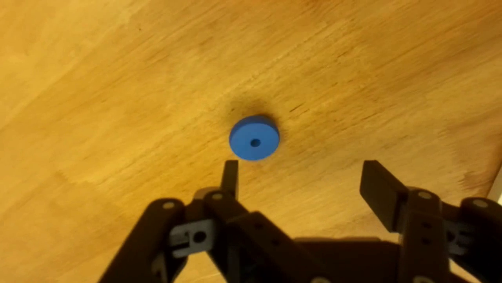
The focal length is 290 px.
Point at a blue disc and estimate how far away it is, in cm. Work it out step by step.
Position in the image: (255, 132)
Edges: (229, 141), (278, 135)
Apparent span = sqrt((278 - 229)**2 + (141 - 135)**2) = 49 px
Physical span ~ 3.7 cm
Depth = focal length * physical span / apparent span = 290 * 3.7 / 49 = 21.9 cm
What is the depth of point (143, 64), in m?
0.214
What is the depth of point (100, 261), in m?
0.322
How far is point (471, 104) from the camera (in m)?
0.200
